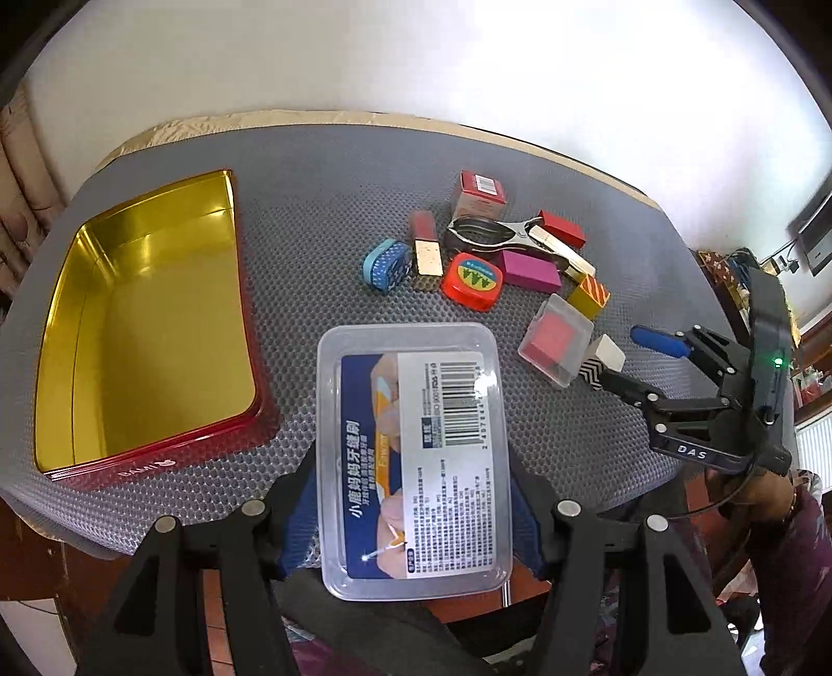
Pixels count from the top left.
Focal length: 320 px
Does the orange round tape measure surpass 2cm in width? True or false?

true

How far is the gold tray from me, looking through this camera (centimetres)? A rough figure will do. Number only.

18

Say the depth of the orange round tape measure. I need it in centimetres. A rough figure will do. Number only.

26

